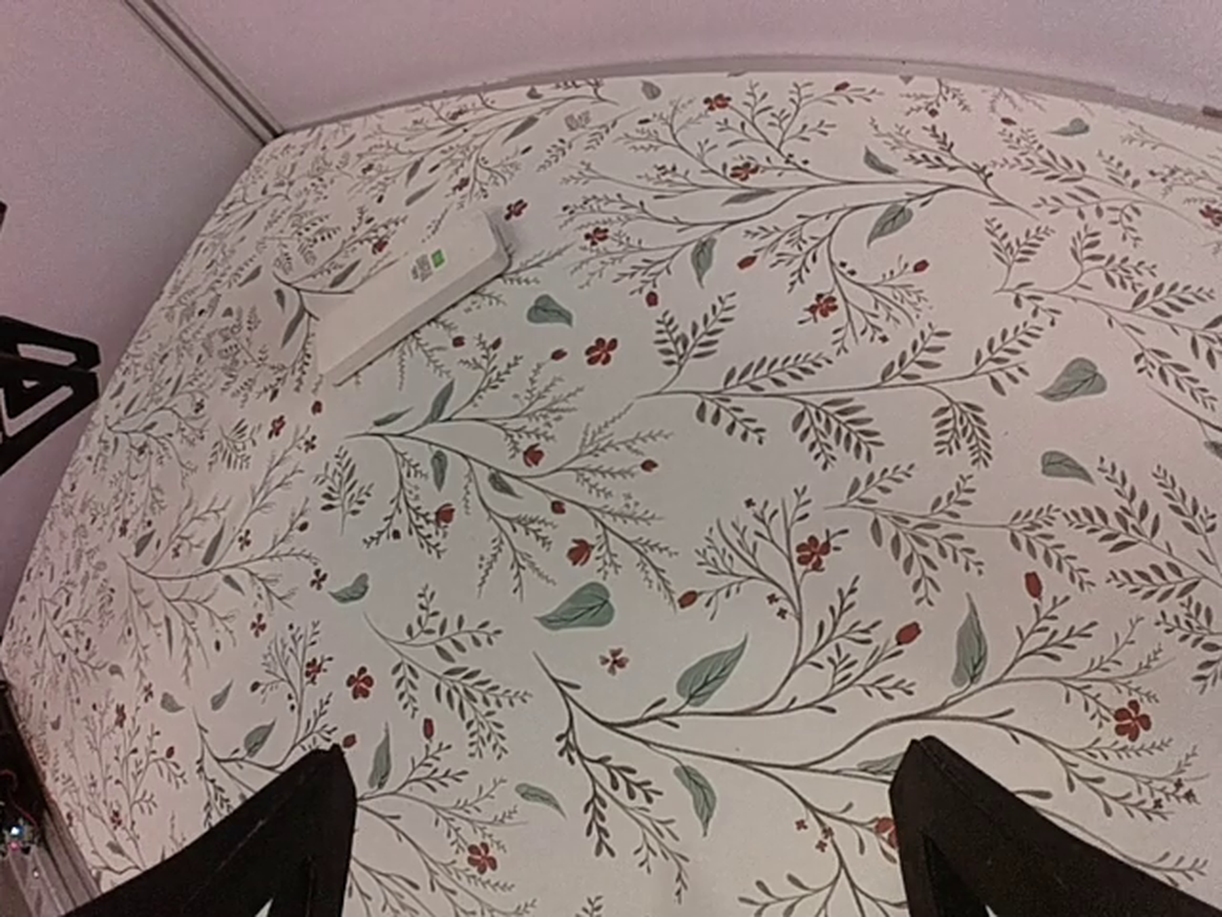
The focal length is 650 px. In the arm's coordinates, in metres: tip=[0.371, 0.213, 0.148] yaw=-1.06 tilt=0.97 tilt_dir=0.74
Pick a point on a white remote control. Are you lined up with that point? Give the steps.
White remote control: pixel (417, 287)
Going straight down, the gripper lands at: (748, 781)
Offset right in the picture ≈ -0.165 m
Offset up in the picture ≈ 0.272 m
Picture right, in the arm's axes = (cos(yaw), sin(yaw)) = (cos(-1.06), sin(-1.06)) = (0.489, -0.872)
Picture up, in the arm's axes = (-sin(yaw), cos(yaw)) = (0.872, 0.489)
Move = offset right × picture right + offset up × picture up = -0.165 × (0.489, -0.872) + 0.272 × (0.872, 0.489) = (0.156, 0.277) m
Target = tip + move = (0.371, 0.213) + (0.156, 0.277) = (0.527, 0.490) m
Length of the move = √(0.156² + 0.277²) = 0.318 m
Lined up (within 0.02 m)? 0.318 ≥ 0.02, so no
